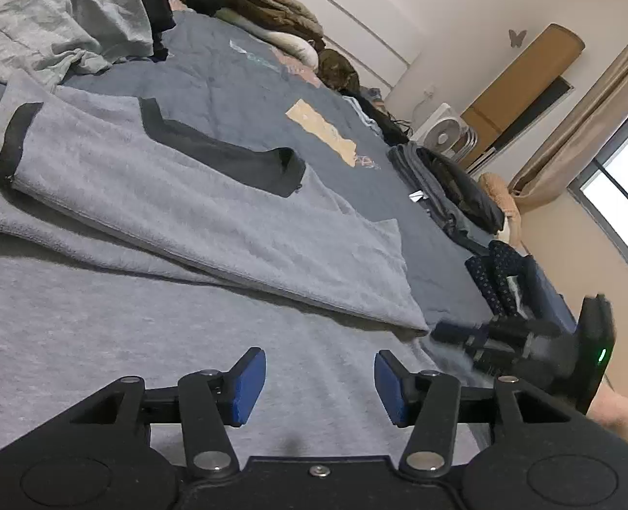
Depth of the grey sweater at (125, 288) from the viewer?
about 205 mm

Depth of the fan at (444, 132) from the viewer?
about 1846 mm

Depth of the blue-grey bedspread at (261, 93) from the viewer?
about 693 mm

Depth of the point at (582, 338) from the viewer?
about 256 mm

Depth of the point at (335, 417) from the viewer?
about 247 mm

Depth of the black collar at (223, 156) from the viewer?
about 388 mm

